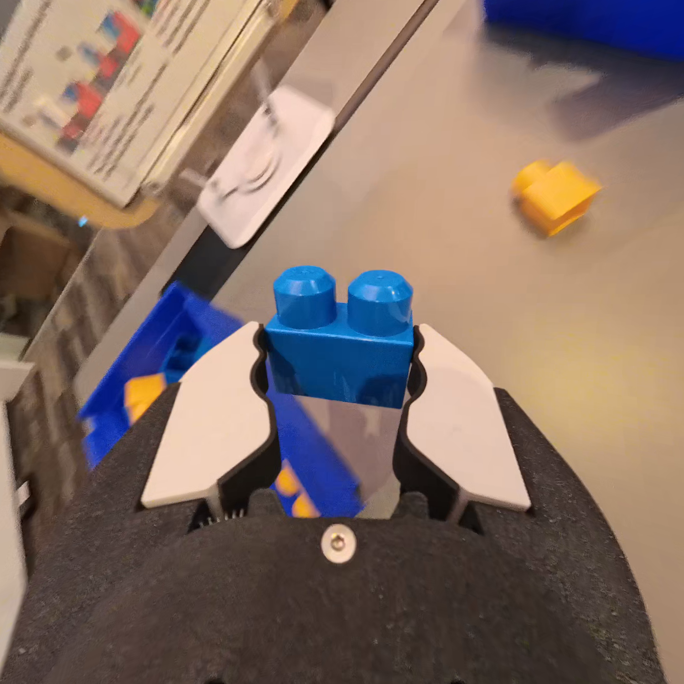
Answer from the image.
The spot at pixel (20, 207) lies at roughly 321.9 cm from the camera.
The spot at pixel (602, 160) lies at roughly 24.6 cm from the camera.
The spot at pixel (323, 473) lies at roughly 24.2 cm from the camera.
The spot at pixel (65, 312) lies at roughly 234.3 cm from the camera.
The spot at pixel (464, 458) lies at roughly 6.8 cm from the camera.
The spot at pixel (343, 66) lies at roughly 39.9 cm from the camera.
